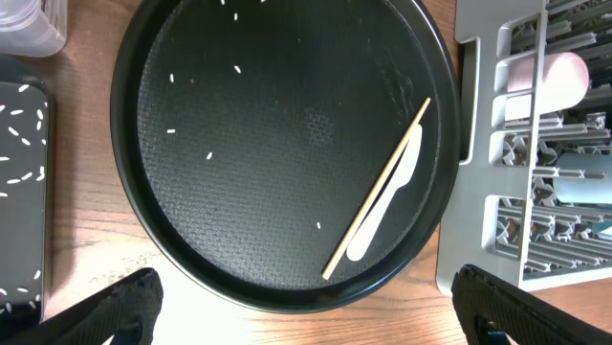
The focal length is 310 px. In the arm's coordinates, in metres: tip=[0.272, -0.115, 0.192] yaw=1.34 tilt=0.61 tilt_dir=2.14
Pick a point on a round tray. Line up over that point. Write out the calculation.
Round tray: at (273, 89)
Where the gripper would land: (209, 203)
Gap right in the image ≈ 0.058 m
Gap up in the image ≈ 0.105 m
Image right, in the arm's axes = (cos(yaw), sin(yaw)) = (cos(1.34), sin(1.34)) = (0.229, 0.973)
Image up, in the arm's axes = (-sin(yaw), cos(yaw)) = (-0.973, 0.229)
Move = gap right × image right + gap up × image up = 0.058 × (0.229, 0.973) + 0.105 × (-0.973, 0.229) = (-0.089, 0.080) m
Goal = tip + move = (0.272, -0.115) + (-0.089, 0.080) = (0.183, -0.035) m
Distance to move = √((-0.089)² + 0.080²) = 0.120 m
Already lined up (within 0.02 m)? 0.120 ≥ 0.02, so no
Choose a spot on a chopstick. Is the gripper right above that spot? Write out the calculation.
Chopstick: at (375, 192)
Where the gripper would land: (209, 203)
Gap right in the image ≈ 0.176 m
Gap up in the image ≈ 0.004 m
Image right, in the arm's axes = (cos(yaw), sin(yaw)) = (cos(1.34), sin(1.34)) = (0.229, 0.973)
Image up, in the arm's axes = (-sin(yaw), cos(yaw)) = (-0.973, 0.229)
Move = gap right × image right + gap up × image up = 0.176 × (0.229, 0.973) + 0.004 × (-0.973, 0.229) = (0.036, 0.172) m
Goal = tip + move = (0.272, -0.115) + (0.036, 0.172) = (0.308, 0.057) m
Distance to move = √(0.036² + 0.172²) = 0.176 m
Lined up (within 0.02 m)? 0.176 ≥ 0.02, so no
